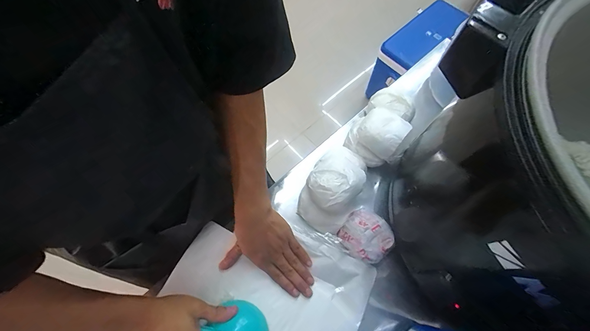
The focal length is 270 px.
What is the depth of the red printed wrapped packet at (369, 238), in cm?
44.4
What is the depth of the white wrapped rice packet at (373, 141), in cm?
50.0
